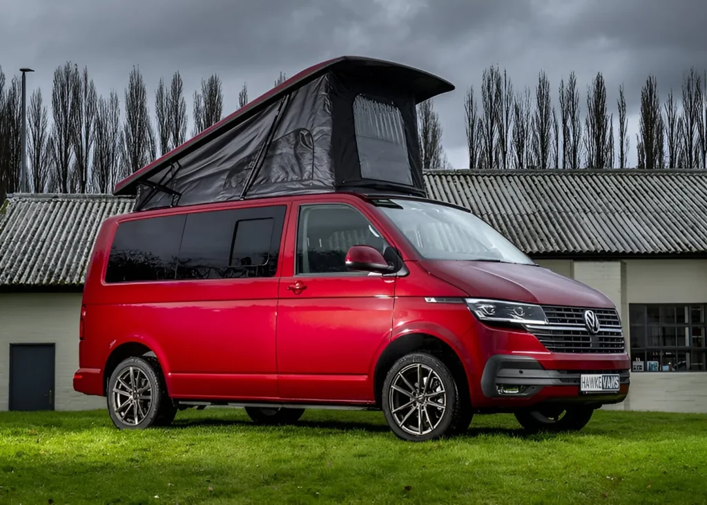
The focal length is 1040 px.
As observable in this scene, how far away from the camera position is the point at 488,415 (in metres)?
12.5

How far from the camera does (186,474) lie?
23.5 ft

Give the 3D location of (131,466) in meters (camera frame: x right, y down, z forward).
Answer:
(-1.62, 1.56, 7.62)

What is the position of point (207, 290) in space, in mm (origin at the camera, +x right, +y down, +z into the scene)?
(-1400, 364, 10000)

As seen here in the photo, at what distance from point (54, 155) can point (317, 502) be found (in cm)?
3995

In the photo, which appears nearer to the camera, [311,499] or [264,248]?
[311,499]

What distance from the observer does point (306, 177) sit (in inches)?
389

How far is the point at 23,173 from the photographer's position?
39.0 m

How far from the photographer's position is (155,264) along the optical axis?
35.0 feet

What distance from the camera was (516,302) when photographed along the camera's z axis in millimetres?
8281

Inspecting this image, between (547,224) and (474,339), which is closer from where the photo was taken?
(474,339)

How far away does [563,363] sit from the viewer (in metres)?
8.35

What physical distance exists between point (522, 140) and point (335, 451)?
36.0 meters

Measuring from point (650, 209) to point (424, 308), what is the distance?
20.9 metres

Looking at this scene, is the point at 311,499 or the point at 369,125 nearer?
the point at 311,499

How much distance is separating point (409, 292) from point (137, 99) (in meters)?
38.9

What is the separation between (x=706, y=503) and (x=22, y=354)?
22937 millimetres

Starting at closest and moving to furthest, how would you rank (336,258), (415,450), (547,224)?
(415,450) < (336,258) < (547,224)

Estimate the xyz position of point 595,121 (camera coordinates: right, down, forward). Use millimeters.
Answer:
(9937, -5387, 42844)

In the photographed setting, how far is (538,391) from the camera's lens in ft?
27.0

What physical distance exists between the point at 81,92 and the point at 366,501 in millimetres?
41959

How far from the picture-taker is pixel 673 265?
2623cm

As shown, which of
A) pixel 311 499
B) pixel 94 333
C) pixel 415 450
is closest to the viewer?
pixel 311 499
